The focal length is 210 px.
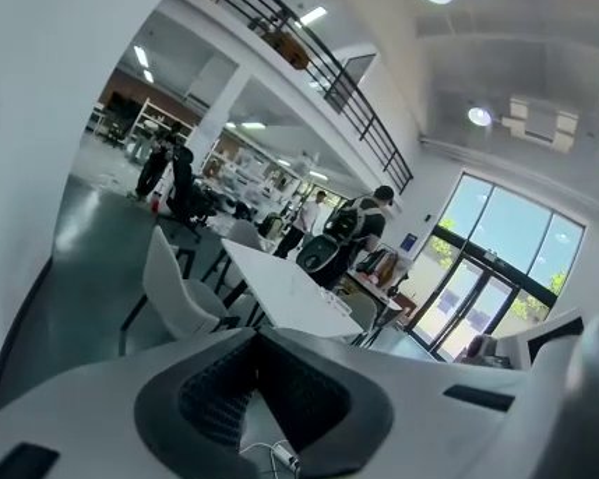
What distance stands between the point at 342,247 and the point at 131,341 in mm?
1865

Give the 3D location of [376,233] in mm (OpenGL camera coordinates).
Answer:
(772, 49, -2130)

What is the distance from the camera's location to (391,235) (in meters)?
5.97

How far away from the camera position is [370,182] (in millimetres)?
4799

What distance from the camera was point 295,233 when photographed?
4.14 metres

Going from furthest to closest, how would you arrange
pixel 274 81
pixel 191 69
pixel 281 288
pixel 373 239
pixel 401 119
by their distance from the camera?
1. pixel 401 119
2. pixel 191 69
3. pixel 274 81
4. pixel 373 239
5. pixel 281 288

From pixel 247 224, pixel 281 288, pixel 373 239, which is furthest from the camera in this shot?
pixel 373 239

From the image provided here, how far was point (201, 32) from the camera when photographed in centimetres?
171.3

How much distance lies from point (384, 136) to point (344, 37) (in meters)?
2.54

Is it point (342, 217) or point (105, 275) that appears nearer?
point (105, 275)

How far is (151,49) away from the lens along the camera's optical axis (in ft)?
8.85

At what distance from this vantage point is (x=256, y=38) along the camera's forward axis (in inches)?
80.57

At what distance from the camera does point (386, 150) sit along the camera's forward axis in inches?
198.04

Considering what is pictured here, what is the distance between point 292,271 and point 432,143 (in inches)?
247.66

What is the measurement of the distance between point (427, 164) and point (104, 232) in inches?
293.74

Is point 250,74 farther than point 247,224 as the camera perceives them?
Yes

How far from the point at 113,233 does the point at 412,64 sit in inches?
239.05

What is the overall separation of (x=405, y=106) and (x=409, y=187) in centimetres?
226.7

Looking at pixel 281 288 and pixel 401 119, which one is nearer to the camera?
pixel 281 288

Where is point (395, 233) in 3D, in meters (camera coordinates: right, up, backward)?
(2.724, 0.129, -5.919)

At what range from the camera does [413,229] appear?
5.67 m

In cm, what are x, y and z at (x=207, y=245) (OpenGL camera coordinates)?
(-125.4, -9.2, -271.6)

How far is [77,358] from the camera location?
0.61m
